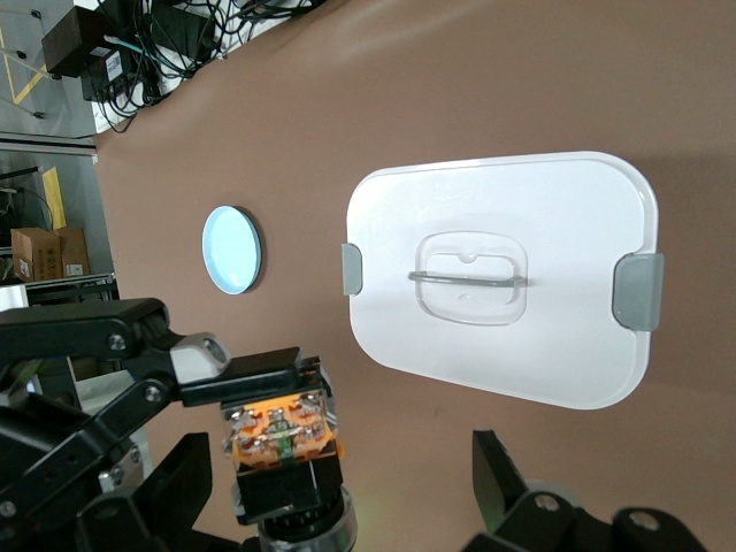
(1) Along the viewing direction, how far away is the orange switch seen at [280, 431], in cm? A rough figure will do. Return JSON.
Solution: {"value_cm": 13}
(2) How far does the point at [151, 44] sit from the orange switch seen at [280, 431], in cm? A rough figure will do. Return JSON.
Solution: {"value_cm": 115}
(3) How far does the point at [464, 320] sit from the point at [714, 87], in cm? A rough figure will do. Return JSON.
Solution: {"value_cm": 34}
